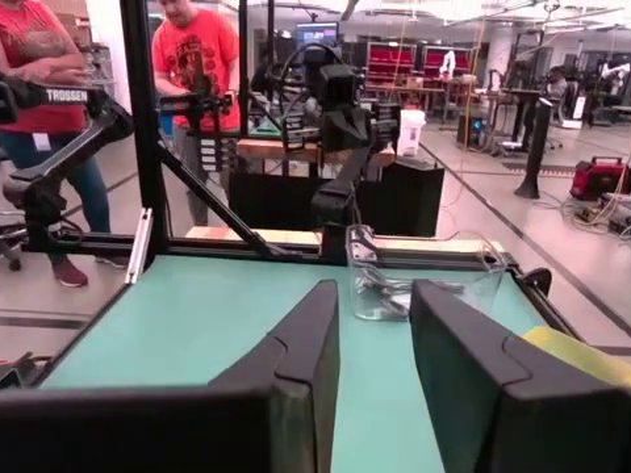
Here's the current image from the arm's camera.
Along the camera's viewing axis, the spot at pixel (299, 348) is 6.9 cm out.
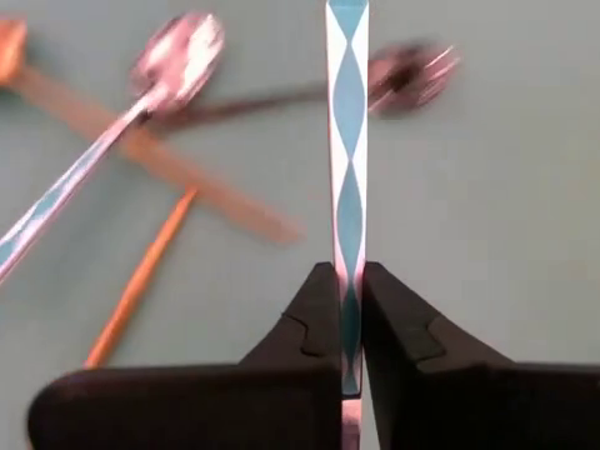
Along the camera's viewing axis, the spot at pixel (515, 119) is 23.7 cm out.
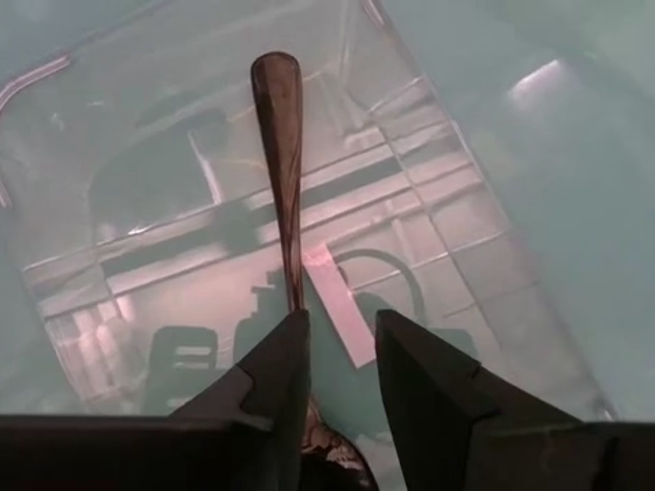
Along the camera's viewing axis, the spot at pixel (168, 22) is 15.2 cm out.
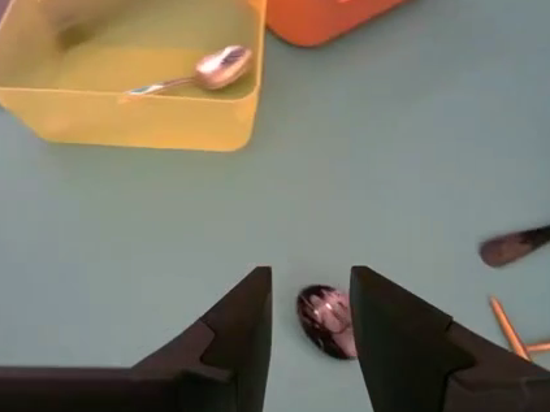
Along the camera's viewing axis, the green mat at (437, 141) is 34.0 cm out.
